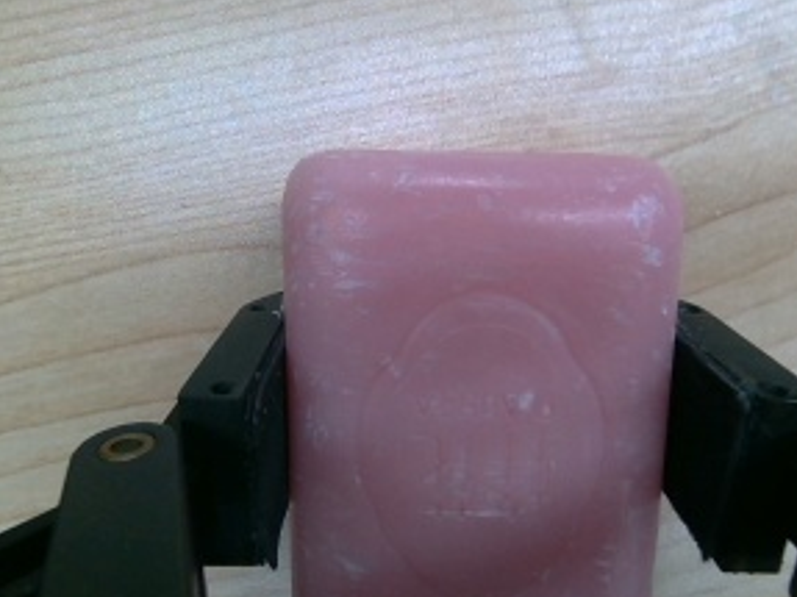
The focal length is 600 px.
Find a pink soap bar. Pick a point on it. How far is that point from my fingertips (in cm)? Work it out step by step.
Where the fingertips would meet: pixel (460, 362), depth ≈ 11.2 cm
Pink soap bar: pixel (481, 292), depth ≈ 6.6 cm
Forward = object depth - fingertip depth = 6.6 - 11.2 = -4.6 cm
Right of the fingertips ≈ -0.2 cm
Down from the fingertips ≈ -1.0 cm
Distance = sqrt(forward^2 + right^2 + down^2) = sqrt((-4.6)^2 + (-0.2)^2 + (-1.0)^2) = 4.7 cm
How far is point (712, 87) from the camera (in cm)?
9.9
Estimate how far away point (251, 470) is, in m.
0.071
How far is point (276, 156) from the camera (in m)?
0.102
